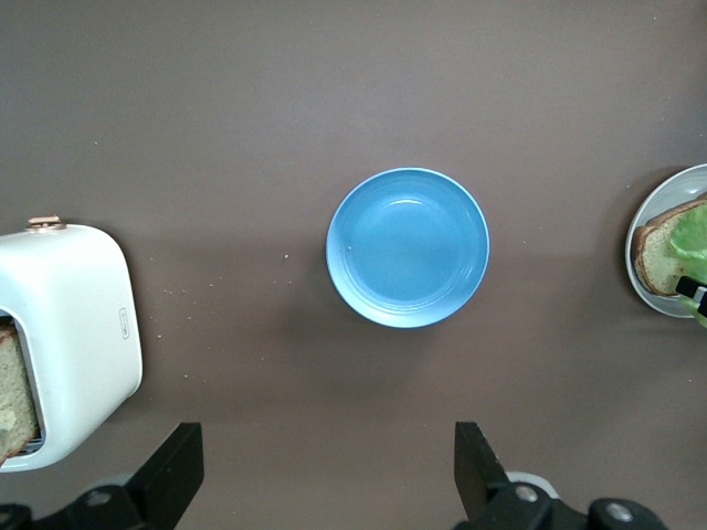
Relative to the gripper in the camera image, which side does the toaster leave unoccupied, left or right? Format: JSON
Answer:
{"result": "right"}
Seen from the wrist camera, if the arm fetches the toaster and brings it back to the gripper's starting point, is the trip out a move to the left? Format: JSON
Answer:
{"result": "yes"}
